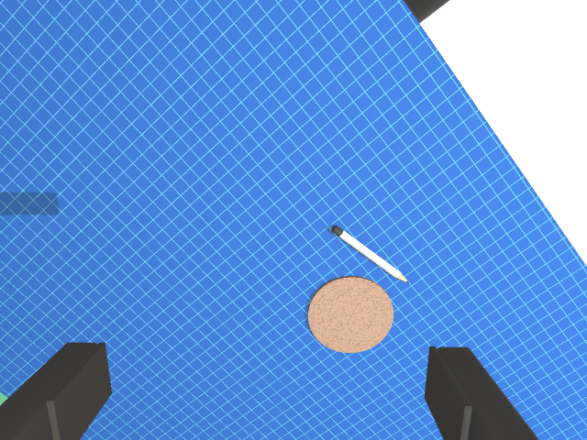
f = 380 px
lateral offset of the coaster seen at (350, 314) from the gripper fingers? (Unit: inches)
Right: 2.7 in.
lateral offset of the pencil from the gripper fingers? (Unit: inches)
Right: 3.3 in.
lateral offset of pixel (195, 334) from the gripper fingers? (Unit: inches)
Left: 4.3 in.
